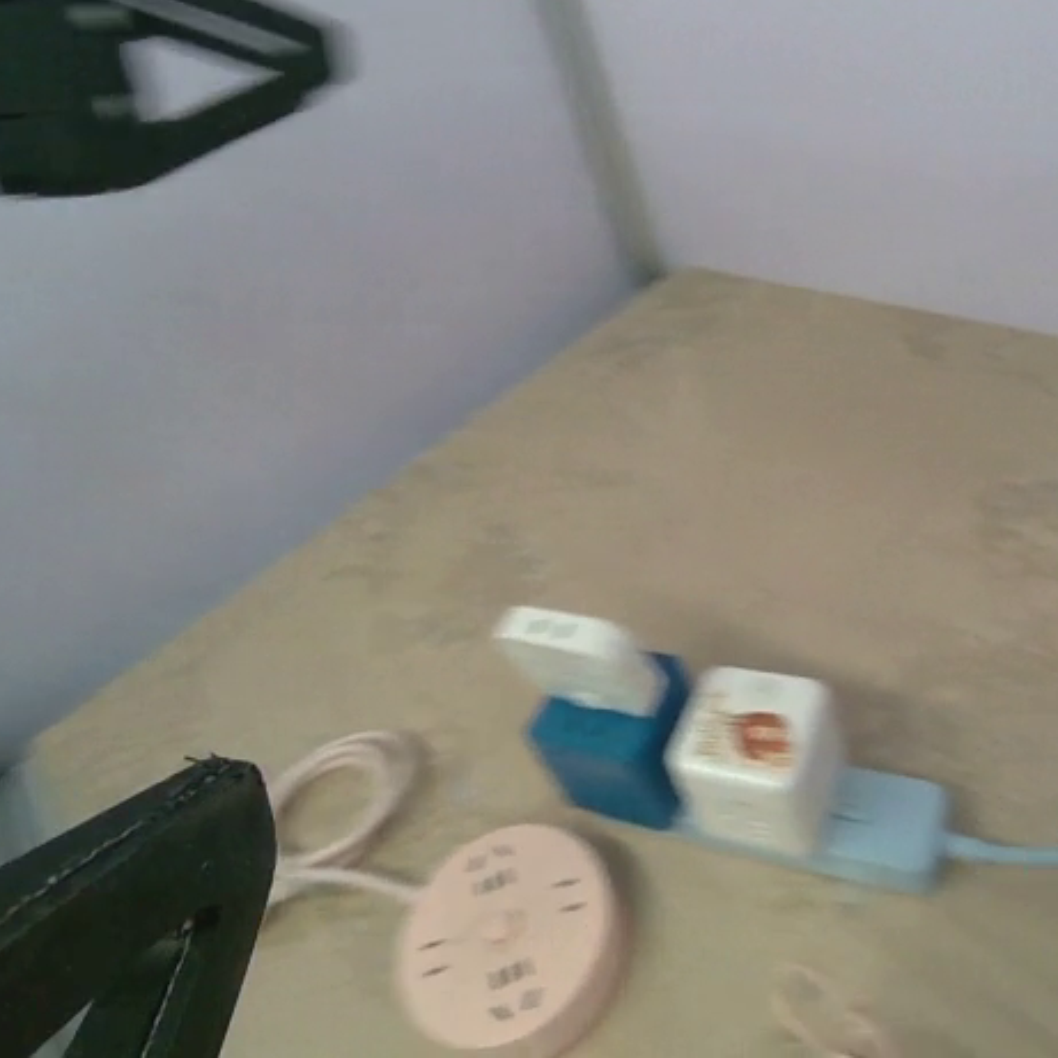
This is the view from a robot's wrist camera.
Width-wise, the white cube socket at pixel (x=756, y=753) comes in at 7.4 centimeters.
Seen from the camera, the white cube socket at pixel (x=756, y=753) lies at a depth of 36.4 centimeters.
